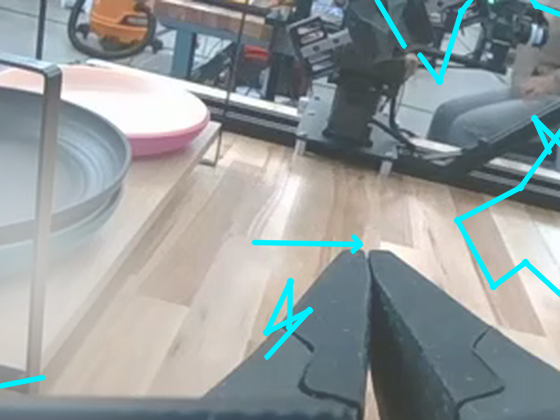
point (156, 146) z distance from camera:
0.503 metres
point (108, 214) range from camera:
0.356 metres
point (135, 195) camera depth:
0.452 metres
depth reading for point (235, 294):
0.451 metres
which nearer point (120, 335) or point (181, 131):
point (120, 335)
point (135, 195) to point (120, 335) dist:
0.110 metres
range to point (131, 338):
0.386 metres
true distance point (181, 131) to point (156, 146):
0.024 metres
